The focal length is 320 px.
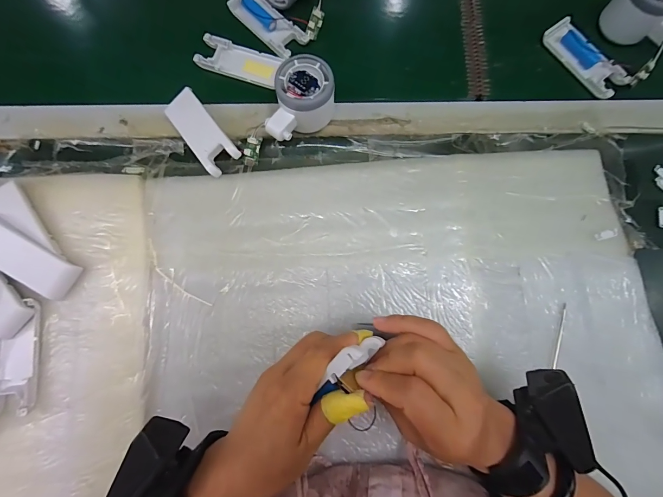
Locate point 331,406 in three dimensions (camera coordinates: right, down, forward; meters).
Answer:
(0.000, 0.105, 0.213)

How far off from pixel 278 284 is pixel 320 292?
0.045 m

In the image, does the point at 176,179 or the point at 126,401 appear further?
the point at 176,179

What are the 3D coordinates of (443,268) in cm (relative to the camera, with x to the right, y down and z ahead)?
(11.5, 2.0, 33.2)

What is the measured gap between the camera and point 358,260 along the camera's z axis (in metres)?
0.336

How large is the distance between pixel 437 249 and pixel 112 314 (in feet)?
1.091

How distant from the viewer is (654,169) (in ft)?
1.193

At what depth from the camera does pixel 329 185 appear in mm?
344

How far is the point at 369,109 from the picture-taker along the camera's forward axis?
370 mm

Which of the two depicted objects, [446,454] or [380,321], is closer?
[446,454]

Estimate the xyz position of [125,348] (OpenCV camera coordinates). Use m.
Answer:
(-0.201, 0.097, 0.312)

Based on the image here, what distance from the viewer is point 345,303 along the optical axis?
333 mm

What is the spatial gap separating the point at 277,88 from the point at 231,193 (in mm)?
118

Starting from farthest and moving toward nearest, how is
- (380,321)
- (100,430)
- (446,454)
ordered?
(100,430)
(380,321)
(446,454)

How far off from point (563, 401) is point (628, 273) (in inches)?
7.27

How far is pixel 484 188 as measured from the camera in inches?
13.54

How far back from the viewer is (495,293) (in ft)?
1.073

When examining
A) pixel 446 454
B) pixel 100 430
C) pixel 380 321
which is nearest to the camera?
pixel 446 454

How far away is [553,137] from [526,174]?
0.184 ft

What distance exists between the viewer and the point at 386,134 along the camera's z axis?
1.180ft

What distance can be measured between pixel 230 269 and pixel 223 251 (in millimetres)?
21

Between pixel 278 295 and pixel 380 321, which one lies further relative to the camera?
pixel 278 295

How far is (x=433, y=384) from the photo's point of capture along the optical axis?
20.1 centimetres
